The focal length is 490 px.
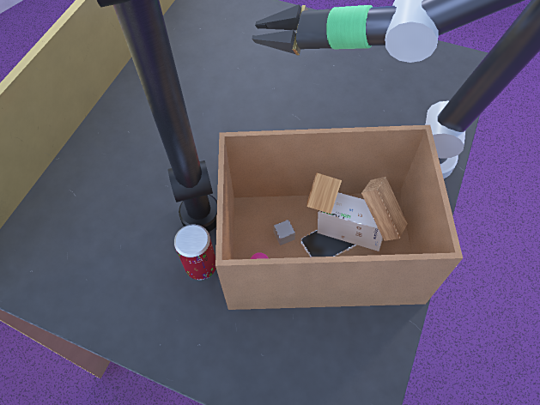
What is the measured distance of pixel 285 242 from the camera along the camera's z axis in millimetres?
1002

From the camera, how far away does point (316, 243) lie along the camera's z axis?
998mm

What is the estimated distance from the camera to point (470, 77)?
2.878 feet

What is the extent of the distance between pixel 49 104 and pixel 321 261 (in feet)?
2.324

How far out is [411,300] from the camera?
922 mm

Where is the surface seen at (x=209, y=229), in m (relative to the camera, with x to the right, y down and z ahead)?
(-0.126, 0.057, 1.016)

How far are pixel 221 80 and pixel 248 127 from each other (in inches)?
6.69

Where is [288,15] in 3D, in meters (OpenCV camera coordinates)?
(0.034, -0.333, 0.872)

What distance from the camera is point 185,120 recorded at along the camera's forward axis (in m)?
0.724

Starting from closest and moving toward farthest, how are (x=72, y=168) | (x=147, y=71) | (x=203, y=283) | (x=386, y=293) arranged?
1. (x=147, y=71)
2. (x=386, y=293)
3. (x=203, y=283)
4. (x=72, y=168)

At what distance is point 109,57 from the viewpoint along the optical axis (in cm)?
120.2

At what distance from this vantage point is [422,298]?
0.911m

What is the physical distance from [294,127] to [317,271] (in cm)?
47.9

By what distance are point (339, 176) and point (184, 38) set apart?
633 millimetres

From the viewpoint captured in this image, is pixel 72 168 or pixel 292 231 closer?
pixel 292 231

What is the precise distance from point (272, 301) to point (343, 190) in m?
0.298

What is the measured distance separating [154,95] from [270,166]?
1.178 ft

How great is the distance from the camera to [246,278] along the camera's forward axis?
0.801 m

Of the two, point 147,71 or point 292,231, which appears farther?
point 292,231

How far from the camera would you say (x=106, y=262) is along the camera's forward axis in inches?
39.21

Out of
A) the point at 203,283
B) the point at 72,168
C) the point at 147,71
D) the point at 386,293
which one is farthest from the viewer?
the point at 72,168

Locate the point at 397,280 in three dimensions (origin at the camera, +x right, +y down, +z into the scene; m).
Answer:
(0.216, 0.131, 0.826)
